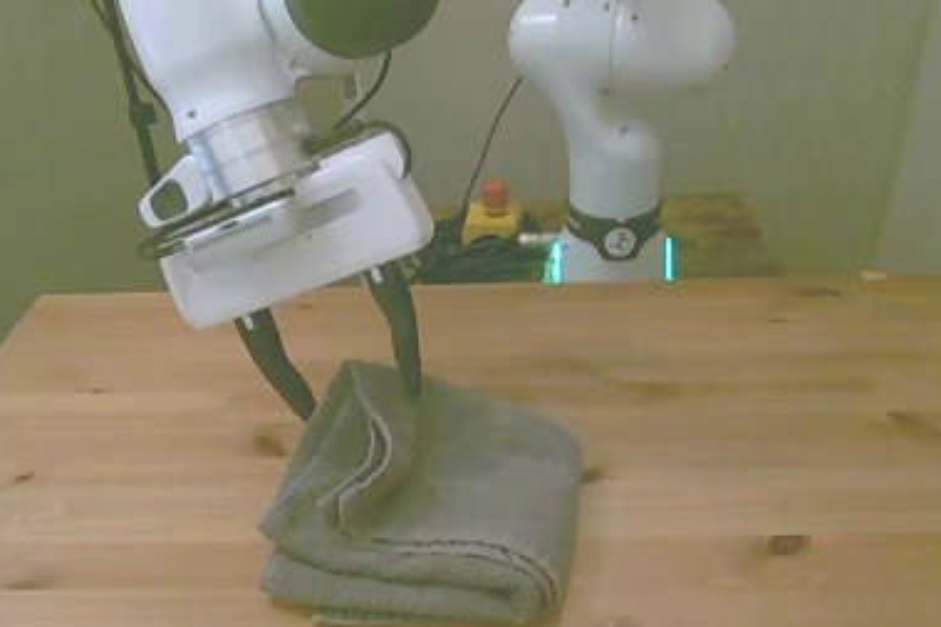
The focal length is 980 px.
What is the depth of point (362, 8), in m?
0.59
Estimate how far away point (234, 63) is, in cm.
63.4
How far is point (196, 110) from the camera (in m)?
0.64
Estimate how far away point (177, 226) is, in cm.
68.5
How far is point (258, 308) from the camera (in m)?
0.71
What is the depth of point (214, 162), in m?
0.64
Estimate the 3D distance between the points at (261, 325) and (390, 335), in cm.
9.9
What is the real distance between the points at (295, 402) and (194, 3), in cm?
28.3
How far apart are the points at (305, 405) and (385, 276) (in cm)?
12.5
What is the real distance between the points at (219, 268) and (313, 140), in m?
0.12
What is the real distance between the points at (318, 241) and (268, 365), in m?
0.11
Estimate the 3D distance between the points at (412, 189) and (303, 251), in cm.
8.7
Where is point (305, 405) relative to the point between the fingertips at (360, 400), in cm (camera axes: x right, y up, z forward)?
-4.2, -0.4, 0.6
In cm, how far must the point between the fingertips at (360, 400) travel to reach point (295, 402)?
4.8
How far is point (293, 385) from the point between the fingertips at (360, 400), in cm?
5.1
